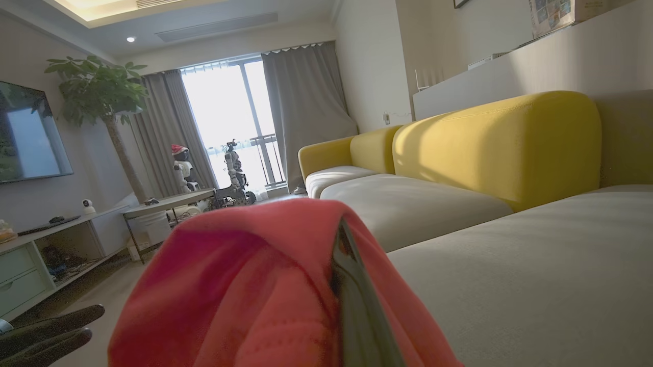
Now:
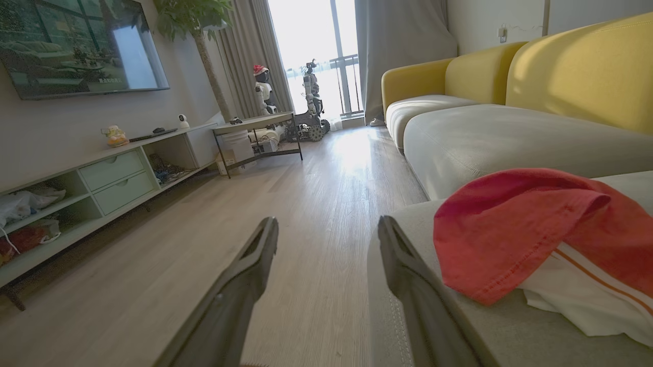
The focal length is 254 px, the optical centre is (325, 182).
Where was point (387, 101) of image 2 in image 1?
[305, 173]
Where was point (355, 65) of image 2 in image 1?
[274, 142]
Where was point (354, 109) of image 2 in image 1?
[277, 180]
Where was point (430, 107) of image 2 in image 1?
[338, 179]
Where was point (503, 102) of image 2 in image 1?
[393, 171]
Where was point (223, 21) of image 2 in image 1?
[138, 107]
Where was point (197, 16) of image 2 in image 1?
[109, 102]
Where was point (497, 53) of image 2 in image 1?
[382, 134]
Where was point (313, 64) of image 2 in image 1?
[233, 143]
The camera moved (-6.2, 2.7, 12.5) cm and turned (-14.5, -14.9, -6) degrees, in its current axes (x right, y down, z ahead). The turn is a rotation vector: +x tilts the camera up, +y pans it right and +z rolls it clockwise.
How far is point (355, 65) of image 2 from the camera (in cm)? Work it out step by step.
In image 1: (274, 142)
Lens distortion: small
Without the rotation = (274, 142) rotated by (14.5, 14.9, 6) degrees = (348, 71)
Disparity in x = 348 - 355 = -7 px, too small to triangulate
Depth by eye ~ 366.9 cm
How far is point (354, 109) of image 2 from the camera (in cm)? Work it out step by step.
In image 1: (277, 180)
Lens distortion: small
Without the rotation = (277, 180) rotated by (14.5, 14.9, 6) degrees = (347, 113)
Disparity in x = 347 - 354 = -7 px, too small to triangulate
Depth by eye ~ 387.3 cm
